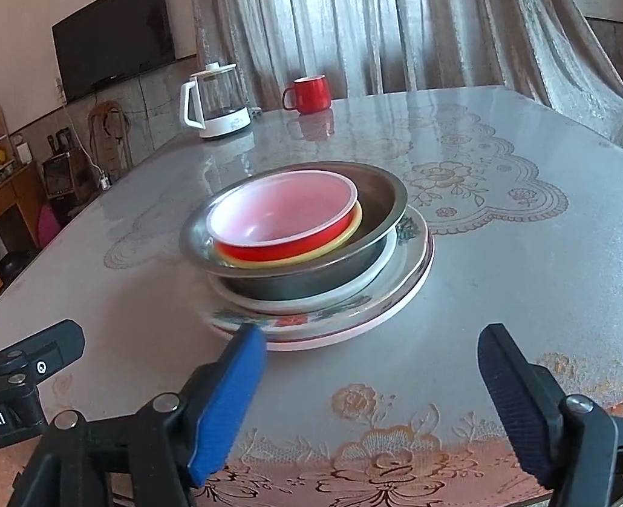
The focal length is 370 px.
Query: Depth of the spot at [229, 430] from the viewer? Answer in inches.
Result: 3.4 inches
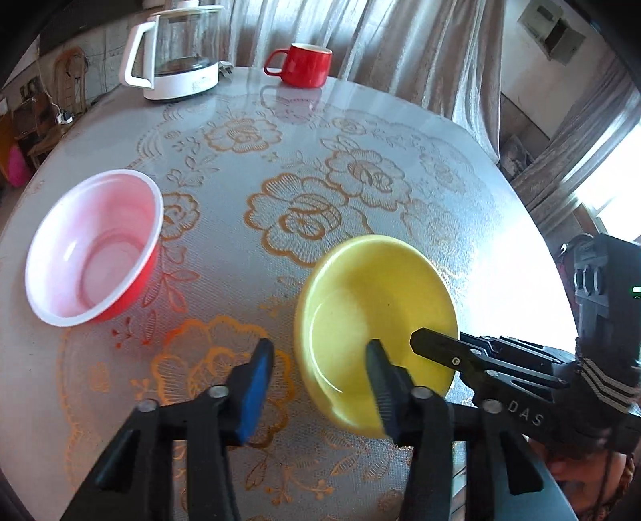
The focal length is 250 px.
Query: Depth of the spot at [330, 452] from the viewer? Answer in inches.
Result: 5.1 inches
